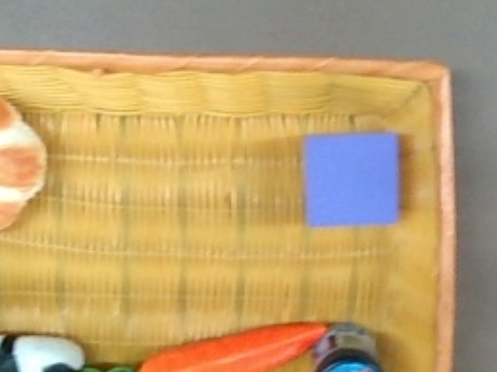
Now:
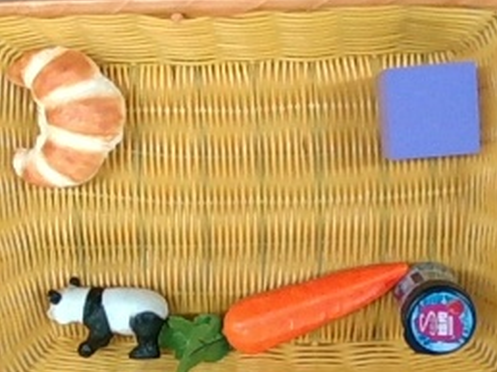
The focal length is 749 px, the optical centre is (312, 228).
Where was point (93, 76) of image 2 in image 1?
[12, 124]
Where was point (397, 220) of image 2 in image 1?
[318, 280]
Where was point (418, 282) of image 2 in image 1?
[333, 348]
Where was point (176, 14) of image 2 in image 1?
[97, 69]
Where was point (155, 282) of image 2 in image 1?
[72, 329]
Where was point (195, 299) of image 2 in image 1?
[112, 348]
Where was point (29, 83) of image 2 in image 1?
out of view
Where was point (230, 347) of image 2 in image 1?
out of view
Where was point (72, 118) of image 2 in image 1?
out of view
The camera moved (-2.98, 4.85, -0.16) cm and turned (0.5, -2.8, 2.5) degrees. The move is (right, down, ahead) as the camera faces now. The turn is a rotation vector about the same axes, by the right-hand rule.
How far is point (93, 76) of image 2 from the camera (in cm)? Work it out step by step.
Same point in image 1: (12, 124)
Lens distortion: small
With the camera's turn undone = (12, 124) rotated by (-0.5, 2.8, -2.5) degrees = (50, 145)
Shift in y = 145 - 76 = 69 px
Pixels from centre = 145 - 228 = -83 px
Depth = (focal length · move down - pixels from centre · move ahead) / shift = (749 · 4.85 - (-83) · (-0.16)) / 69 = (3632.65 - 13.28) / 69 = 3619.37 / 69 = 52.5 cm
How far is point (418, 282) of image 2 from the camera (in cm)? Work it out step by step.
Same point in image 1: (333, 348)
Lens distortion: small
With the camera's turn undone = (333, 348) rotated by (-0.5, 2.8, -2.5) degrees = (375, 353)
Shift in y = 353 - 282 = 71 px
Pixels from centre = 353 - 228 = 125 px
Depth = (focal length · move down - pixels from centre · move ahead) / shift = (749 · 4.85 - 125 · (-0.16)) / 71 = (3632.65 - (-20)) / 71 = 3652.65 / 71 = 51.4 cm
